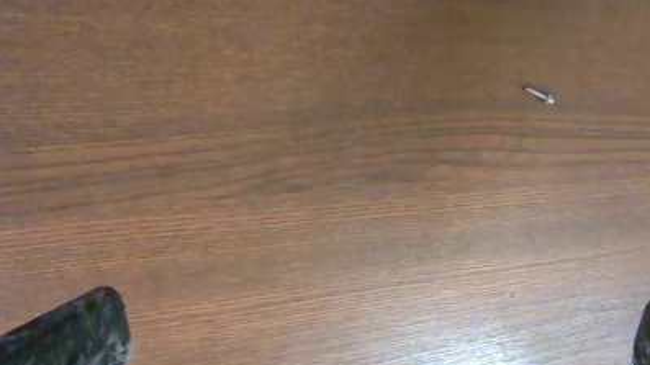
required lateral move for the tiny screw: right
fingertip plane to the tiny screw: 28.0 cm
